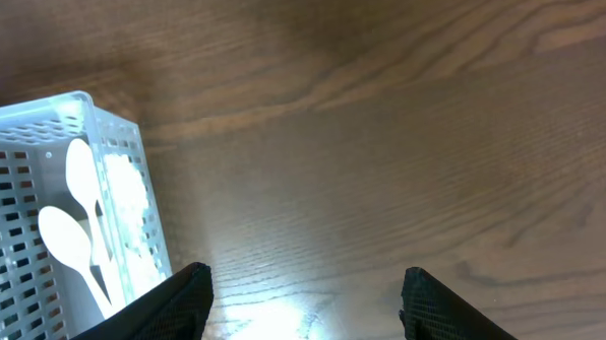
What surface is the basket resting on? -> A brown wooden surface
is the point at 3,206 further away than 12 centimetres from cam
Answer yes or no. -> Yes.
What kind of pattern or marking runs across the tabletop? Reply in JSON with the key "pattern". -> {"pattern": "wood grain"}
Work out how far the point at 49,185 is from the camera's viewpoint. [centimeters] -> 31.5 centimetres.
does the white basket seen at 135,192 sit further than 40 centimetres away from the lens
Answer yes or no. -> No.
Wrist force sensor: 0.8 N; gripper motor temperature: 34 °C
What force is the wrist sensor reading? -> 0.8 N
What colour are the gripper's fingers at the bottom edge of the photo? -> The gripper's fingers are black.
